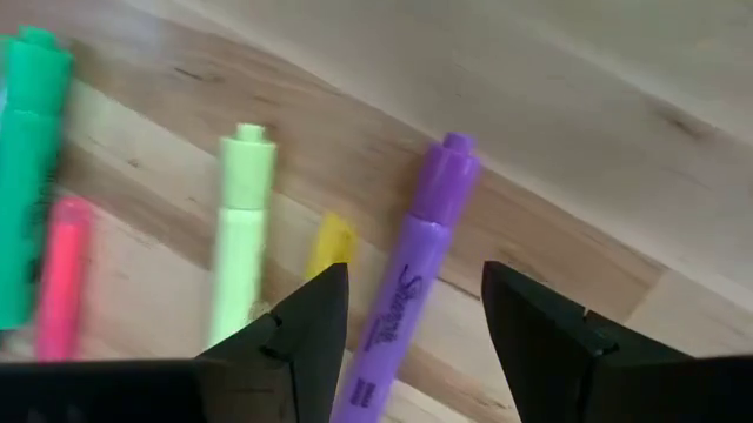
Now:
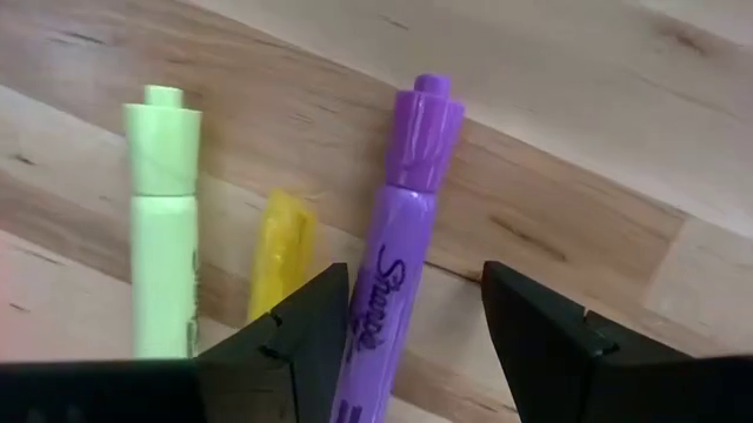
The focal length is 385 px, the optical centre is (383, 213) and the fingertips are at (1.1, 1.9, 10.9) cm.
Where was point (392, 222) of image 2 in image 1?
[413, 245]
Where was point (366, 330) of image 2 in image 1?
[384, 327]
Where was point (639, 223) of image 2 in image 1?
[626, 271]
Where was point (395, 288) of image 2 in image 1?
[413, 297]
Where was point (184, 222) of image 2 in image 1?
[256, 230]
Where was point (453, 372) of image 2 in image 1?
[455, 370]
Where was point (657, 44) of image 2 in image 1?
[655, 125]
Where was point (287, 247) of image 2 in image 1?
[332, 256]
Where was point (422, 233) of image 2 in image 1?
[438, 255]
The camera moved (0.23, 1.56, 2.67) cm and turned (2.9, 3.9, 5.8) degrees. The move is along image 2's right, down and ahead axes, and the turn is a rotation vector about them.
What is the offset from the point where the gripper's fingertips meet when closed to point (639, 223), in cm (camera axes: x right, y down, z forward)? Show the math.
In image 1: (626, 271)
Lens distortion: small
With the camera's turn undone = (626, 271) rotated by (-2.9, -3.9, -5.8) degrees = (598, 266)
Disparity in y = 266 - 223 = 43 px
Pixels from centre = 266 - 213 = 53 px
Depth = (focal length * move down - pixels from centre * move ahead) / disparity = (385 * 1.56 - 53 * 2.67) / 43 = (600.6 - 141.51) / 43 = 459.09 / 43 = 10.7 cm
Right of the camera = (x - centre x) * depth / focal length = (639 - 383) * 10.7 / 385 = 7.1 cm
Down from the camera = (y - centre y) * depth / focal length = (223 - 213) * 10.7 / 385 = 0.3 cm
From the fingertips = (right, down, depth) - fingertips = (7.1, 0.3, 10.7) - (1.1, 1.9, 10.9) = (6.0, -1.6, -0.2) cm
Between the fingers? no
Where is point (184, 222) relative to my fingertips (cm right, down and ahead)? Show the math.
In image 1: (256, 230)
Lens distortion: small
With the camera's turn undone = (256, 230) rotated by (-2.9, -3.9, -5.8) degrees = (229, 265)
Disparity in x = 229 - 184 = 45 px
Pixels from centre = 229 - 383 = -154 px
Depth = (focal length * move right - pixels from centre * move ahead) / disparity = (385 * 0.23 - (-154) * 2.67) / 45 = (88.55 - (-411.18)) / 45 = 499.73 / 45 = 11.1 cm
Right of the camera = (x - centre x) * depth / focal length = (184 - 383) * 11.1 / 385 = -5.7 cm
Down from the camera = (y - centre y) * depth / focal length = (222 - 213) * 11.1 / 385 = 0.3 cm
From the fingertips = (right, down, depth) - fingertips = (-5.7, 0.3, 11.1) - (1.1, 1.9, 10.9) = (-6.8, -1.6, 0.2) cm
Between the fingers? no
